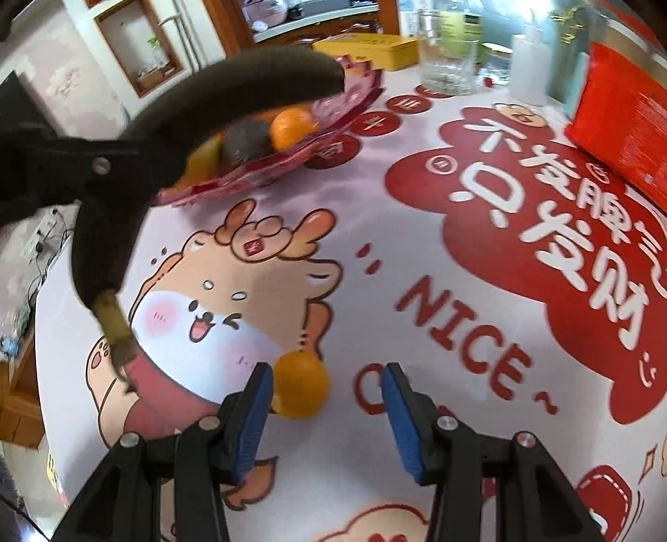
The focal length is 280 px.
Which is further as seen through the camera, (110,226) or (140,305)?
(140,305)

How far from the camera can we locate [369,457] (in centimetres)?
12.2

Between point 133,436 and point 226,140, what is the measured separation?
8.79 inches

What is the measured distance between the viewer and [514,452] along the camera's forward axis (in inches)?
2.29

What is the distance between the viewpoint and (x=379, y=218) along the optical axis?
0.201 meters

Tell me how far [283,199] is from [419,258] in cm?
12.4

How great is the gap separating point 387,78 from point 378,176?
25.1 centimetres

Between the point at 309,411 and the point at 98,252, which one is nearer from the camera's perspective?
the point at 98,252

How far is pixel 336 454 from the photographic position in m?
0.125

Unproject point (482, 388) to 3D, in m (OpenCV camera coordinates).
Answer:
(0.084, 0.063, 0.129)

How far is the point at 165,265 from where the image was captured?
8.69 inches

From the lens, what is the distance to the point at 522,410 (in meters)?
0.116

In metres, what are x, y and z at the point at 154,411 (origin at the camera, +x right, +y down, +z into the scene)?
(-0.129, 0.098, 0.152)

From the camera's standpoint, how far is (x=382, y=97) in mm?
310

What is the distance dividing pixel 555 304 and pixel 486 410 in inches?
3.45

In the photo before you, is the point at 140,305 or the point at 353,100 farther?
the point at 353,100

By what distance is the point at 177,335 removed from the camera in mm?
181
